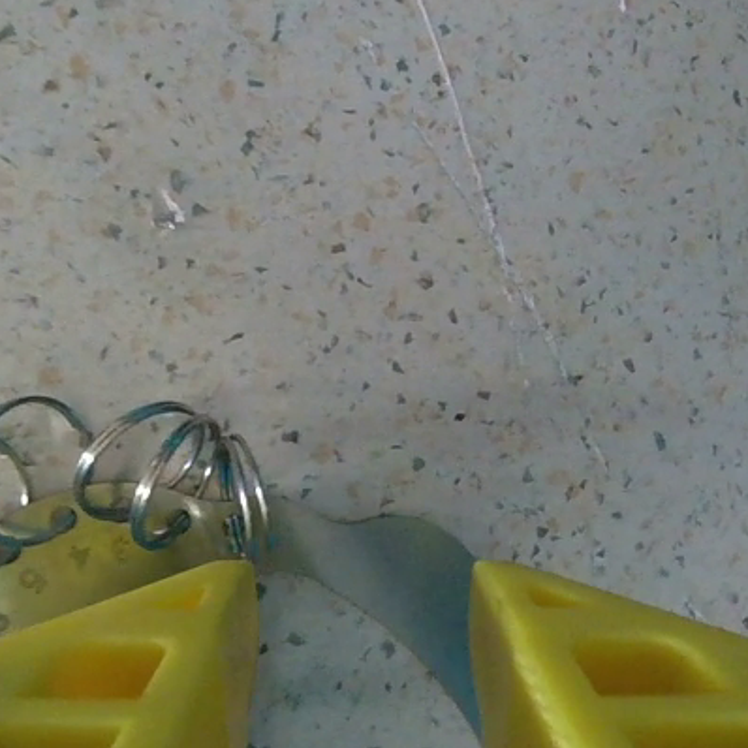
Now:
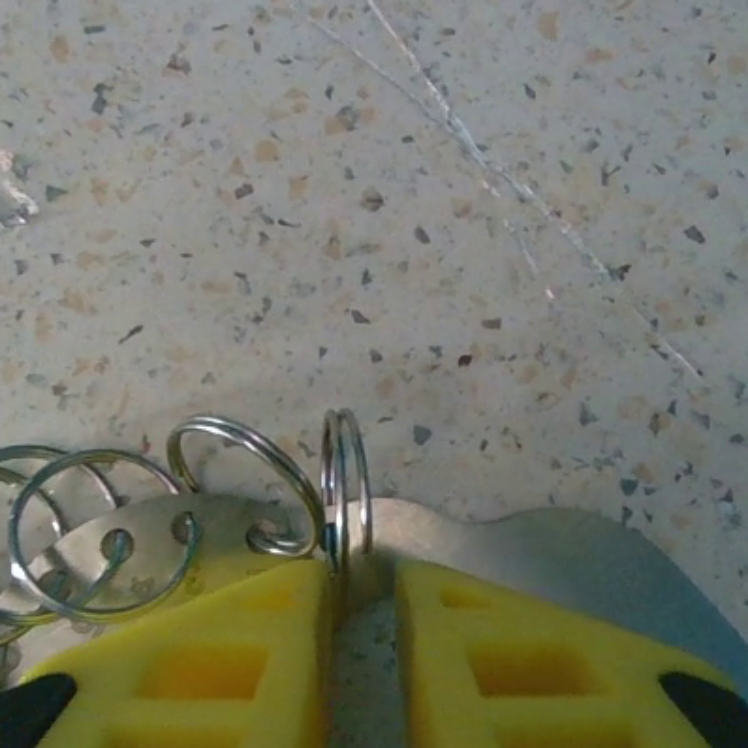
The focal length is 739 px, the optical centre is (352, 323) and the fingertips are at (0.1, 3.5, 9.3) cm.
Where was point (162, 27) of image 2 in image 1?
[307, 97]
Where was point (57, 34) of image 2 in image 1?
[227, 78]
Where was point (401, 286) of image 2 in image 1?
[430, 351]
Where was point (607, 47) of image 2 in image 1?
[610, 210]
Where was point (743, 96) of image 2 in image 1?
[685, 272]
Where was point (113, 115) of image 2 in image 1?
[256, 159]
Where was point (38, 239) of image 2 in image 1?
[179, 244]
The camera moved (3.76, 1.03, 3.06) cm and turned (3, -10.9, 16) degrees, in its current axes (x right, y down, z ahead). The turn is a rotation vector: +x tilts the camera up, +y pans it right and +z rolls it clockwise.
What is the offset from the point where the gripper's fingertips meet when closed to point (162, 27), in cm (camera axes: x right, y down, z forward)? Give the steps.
Match in image 1: (307, 97)
Lens distortion: small
Corrected for the turn = (307, 97) rotated by (-3, 10.9, -16) degrees = (391, 140)
Shift in x = 391 − 162 = 229 px
Pixels from centre = 391 − 352 = 39 px
Depth = (focal length × move right − pixels from centre × move ahead) / shift = (739 × 3.76 − 39 × 3.06) / 229 = (2778.64 − 119.34) / 229 = 2659.3 / 229 = 11.6 cm
Right of the camera = (x − centre x) × depth / focal length = (162 − 352) × 11.6 / 739 = -3.0 cm
Down from the camera = (y − centre y) × depth / focal length = (27 − 323) × 11.6 / 739 = -4.6 cm
From the fingertips = (right, down, depth) − fingertips = (-3.0, -4.6, 11.6) − (0.1, 3.5, 9.3) = (-3.1, -8.1, 2.3) cm
Between the fingers? no
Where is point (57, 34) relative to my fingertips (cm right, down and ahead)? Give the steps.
Match in image 1: (227, 78)
Lens distortion: small
Corrected for the turn = (227, 78) rotated by (-3, 10.9, -16) degrees = (313, 148)
Shift in x = 313 − 57 = 256 px
Pixels from centre = 313 − 352 = -39 px
Depth = (focal length × move right − pixels from centre × move ahead) / shift = (739 × 3.76 − (-39) × 3.06) / 256 = (2778.64 − (-119.34)) / 256 = 2897.98 / 256 = 11.3 cm
Right of the camera = (x − centre x) × depth / focal length = (57 − 352) × 11.3 / 739 = -4.5 cm
Down from the camera = (y − centre y) × depth / focal length = (34 − 323) × 11.3 / 739 = -4.4 cm
From the fingertips = (right, down, depth) − fingertips = (-4.5, -4.4, 11.3) − (0.1, 3.5, 9.3) = (-4.6, -7.9, 2.0) cm
Between the fingers? no
